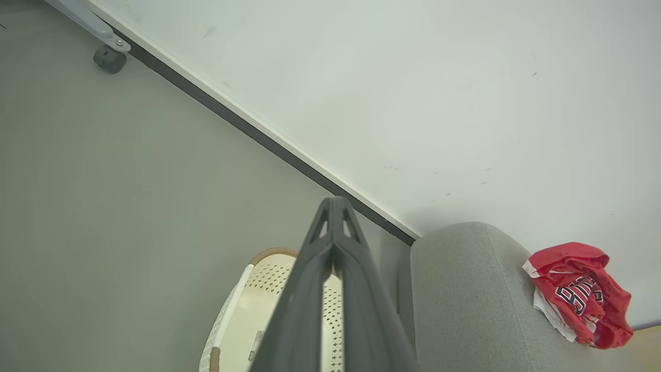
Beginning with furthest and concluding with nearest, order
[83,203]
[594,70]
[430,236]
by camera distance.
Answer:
[430,236], [594,70], [83,203]

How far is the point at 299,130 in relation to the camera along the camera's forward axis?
68.5 cm

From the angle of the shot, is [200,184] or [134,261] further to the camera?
[200,184]

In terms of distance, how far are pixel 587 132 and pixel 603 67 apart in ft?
0.51

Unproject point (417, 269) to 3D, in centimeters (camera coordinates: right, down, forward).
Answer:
(23.2, 20.0, 67.8)

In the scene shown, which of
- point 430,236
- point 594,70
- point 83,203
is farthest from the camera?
point 430,236

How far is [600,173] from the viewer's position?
2.077ft

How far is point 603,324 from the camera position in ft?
1.56

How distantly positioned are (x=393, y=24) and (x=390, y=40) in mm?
30

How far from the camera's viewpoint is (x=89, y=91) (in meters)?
0.50

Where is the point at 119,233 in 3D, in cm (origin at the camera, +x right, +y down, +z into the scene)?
(-36.9, 6.3, 41.3)

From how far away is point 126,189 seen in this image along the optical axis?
0.46 metres

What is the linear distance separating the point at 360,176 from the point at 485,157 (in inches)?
13.53

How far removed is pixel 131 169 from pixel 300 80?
414mm

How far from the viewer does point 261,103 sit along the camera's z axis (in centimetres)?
65.0

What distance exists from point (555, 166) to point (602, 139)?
114mm

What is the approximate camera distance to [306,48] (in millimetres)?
552

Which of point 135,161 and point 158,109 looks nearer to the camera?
point 135,161

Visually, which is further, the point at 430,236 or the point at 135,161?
the point at 430,236

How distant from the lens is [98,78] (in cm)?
52.2

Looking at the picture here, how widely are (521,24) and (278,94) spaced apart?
0.54 m

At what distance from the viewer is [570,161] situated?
626mm

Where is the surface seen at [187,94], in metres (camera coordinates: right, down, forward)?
(-0.391, -0.276, 0.653)
